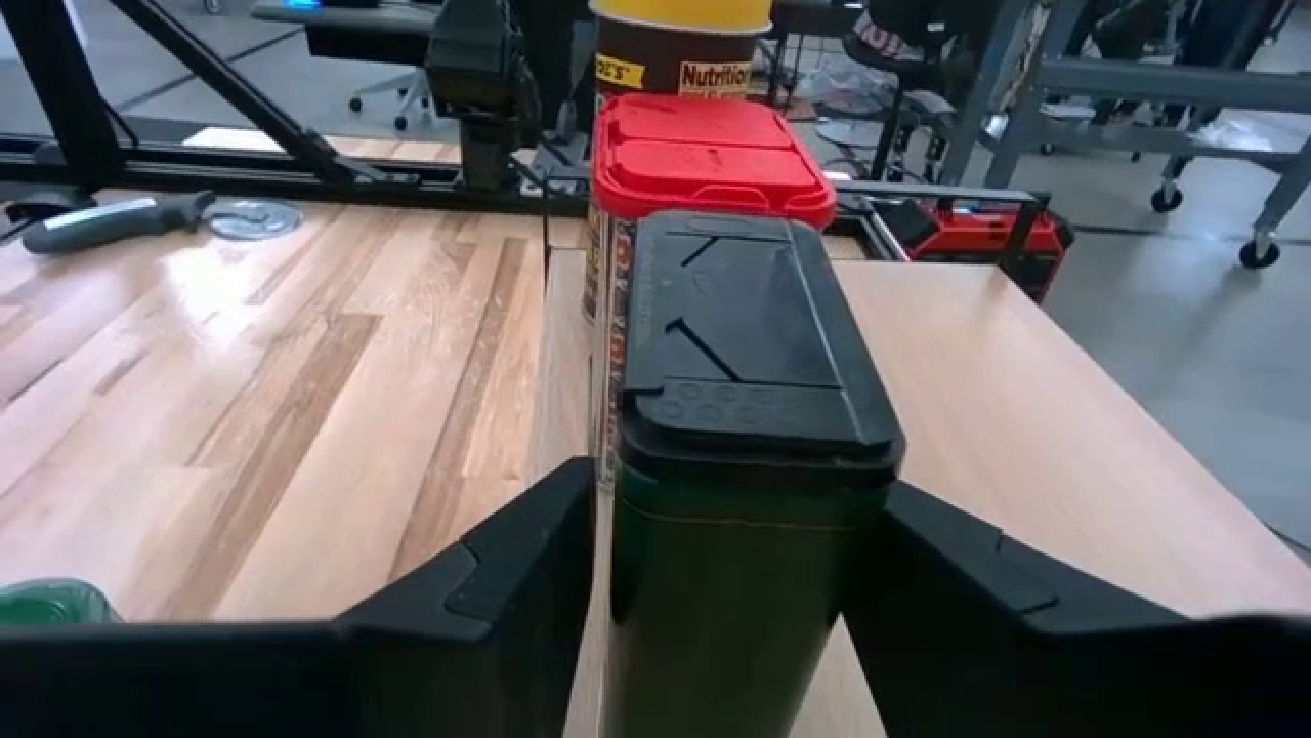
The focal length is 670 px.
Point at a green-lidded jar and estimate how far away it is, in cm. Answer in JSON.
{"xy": [763, 443], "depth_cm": 7.1}
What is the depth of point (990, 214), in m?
1.931
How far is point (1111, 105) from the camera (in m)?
2.912
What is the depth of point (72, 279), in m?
0.499
